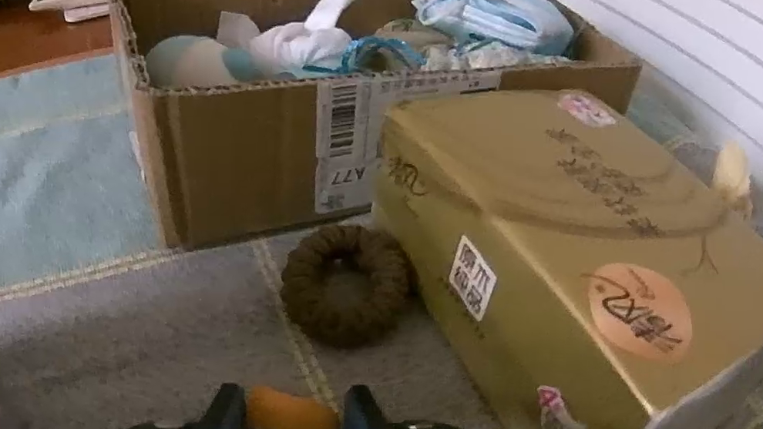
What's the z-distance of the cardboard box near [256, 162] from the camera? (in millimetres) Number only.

197

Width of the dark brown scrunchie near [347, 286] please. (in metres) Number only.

0.046

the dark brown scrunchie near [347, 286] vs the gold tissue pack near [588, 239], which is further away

dark brown scrunchie

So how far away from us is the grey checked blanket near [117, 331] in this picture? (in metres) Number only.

0.190

